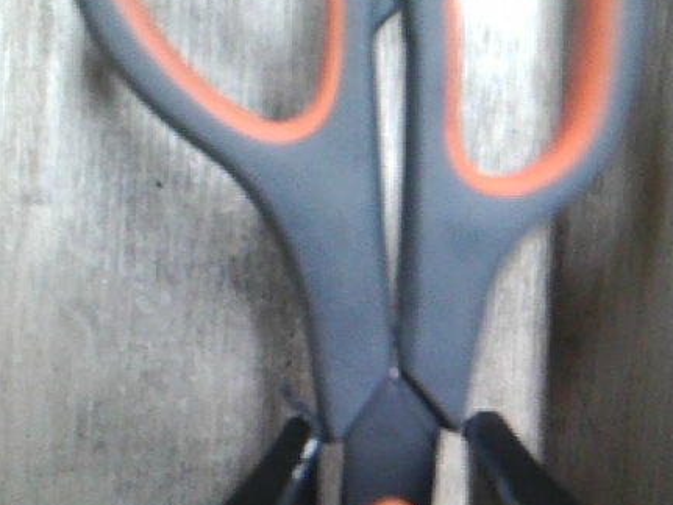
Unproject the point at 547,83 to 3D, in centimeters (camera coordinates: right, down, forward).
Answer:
(5.1, -4.1, 18.3)

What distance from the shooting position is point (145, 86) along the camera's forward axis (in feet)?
0.322

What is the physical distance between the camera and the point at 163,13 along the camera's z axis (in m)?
0.149

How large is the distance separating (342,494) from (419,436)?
0.54 inches

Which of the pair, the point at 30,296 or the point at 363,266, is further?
the point at 30,296

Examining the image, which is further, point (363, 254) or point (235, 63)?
point (235, 63)

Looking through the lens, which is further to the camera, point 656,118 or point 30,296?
point 656,118

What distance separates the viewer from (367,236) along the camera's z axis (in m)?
0.106

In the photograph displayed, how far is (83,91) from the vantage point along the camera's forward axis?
0.474ft

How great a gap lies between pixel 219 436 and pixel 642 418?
0.113 m

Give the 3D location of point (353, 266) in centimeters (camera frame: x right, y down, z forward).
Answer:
(0.2, 0.2, 10.6)

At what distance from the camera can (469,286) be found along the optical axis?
0.107 metres

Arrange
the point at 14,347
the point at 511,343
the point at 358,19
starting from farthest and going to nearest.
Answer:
the point at 511,343
the point at 14,347
the point at 358,19

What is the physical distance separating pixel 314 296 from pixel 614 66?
0.055m

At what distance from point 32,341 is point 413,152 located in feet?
0.256

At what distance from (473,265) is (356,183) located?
0.79 inches

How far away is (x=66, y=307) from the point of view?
14.4cm

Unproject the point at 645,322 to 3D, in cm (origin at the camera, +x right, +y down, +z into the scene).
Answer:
(8.2, 1.9, 19.6)

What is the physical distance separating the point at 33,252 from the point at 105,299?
0.048 feet

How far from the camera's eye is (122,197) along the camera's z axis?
0.482 ft

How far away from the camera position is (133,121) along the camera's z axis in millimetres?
148

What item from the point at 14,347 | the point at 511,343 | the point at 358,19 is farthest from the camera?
the point at 511,343

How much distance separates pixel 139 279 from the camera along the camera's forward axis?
14.8 cm
